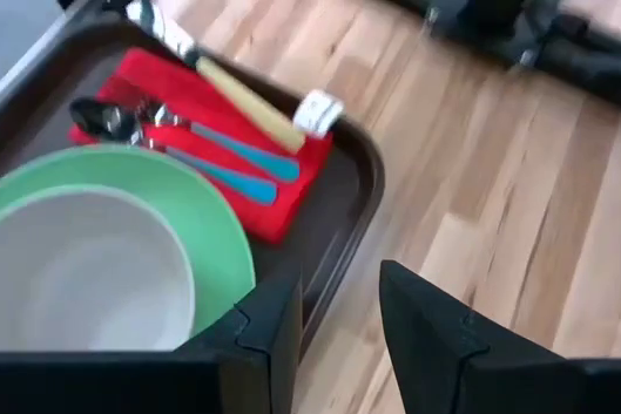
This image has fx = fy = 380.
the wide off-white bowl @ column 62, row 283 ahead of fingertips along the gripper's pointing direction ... 0.173 meters
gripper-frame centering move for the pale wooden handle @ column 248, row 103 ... left by 0.072 meters and up by 0.032 meters
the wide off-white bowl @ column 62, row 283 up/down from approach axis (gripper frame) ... down by 0.102 meters
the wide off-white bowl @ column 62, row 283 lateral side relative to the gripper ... left
